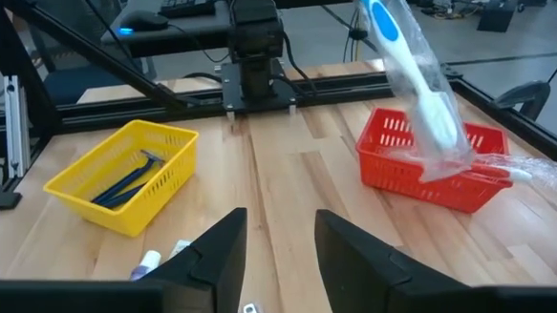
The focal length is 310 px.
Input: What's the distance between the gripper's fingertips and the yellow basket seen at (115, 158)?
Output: 0.361 m
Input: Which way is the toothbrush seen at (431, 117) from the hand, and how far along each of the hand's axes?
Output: 0.083 m to the right, 0.022 m up and 0.070 m forward
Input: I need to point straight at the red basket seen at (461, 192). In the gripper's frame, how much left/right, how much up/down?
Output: 0.205 m to the right and 0.084 m down
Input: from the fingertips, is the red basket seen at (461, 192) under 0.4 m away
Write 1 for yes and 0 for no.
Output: 1
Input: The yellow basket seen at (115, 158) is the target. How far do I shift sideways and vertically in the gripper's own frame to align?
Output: 0.201 m to the left and 0.078 m down
